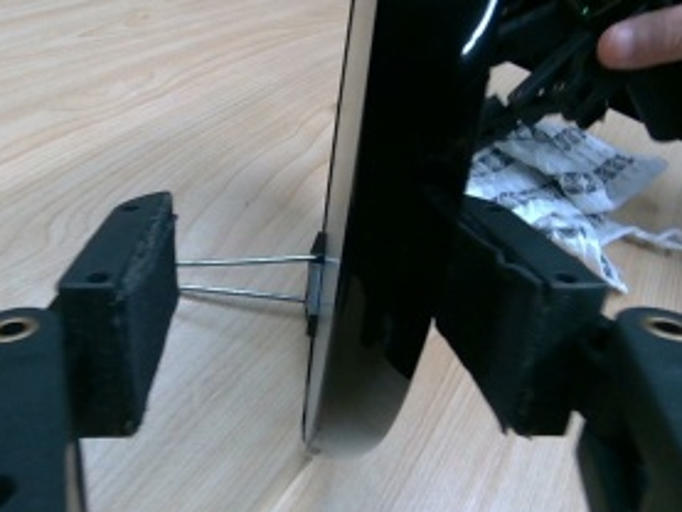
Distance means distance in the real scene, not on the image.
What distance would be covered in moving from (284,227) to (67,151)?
11.5 centimetres

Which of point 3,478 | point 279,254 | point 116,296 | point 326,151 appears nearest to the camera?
point 3,478

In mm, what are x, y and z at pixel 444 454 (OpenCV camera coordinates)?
(36, 71, 199)

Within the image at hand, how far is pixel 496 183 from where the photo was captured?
31.3 cm

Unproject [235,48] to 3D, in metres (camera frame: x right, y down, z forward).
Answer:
(-0.077, -0.151, 0.379)

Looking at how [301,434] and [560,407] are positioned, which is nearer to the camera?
[560,407]

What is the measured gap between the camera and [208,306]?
211 mm

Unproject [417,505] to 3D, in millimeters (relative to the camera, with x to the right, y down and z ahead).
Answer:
(25, 82, 181)

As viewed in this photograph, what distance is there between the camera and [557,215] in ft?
0.995

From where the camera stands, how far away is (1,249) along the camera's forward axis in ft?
0.647

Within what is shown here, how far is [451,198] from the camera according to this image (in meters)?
0.076

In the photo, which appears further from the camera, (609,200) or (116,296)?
(609,200)

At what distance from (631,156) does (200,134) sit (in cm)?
29.4

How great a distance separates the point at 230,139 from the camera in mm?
298

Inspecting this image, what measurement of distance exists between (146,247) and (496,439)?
0.169m

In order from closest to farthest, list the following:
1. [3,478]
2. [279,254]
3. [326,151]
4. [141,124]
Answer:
[3,478] → [279,254] → [141,124] → [326,151]

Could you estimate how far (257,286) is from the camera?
0.227 meters

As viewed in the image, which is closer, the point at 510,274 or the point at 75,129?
the point at 510,274

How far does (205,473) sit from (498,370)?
11.4 centimetres

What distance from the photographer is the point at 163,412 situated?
17.4 centimetres

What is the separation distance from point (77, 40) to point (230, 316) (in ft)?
0.783

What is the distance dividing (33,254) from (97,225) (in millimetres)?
30

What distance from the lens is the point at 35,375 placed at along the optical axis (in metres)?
0.061
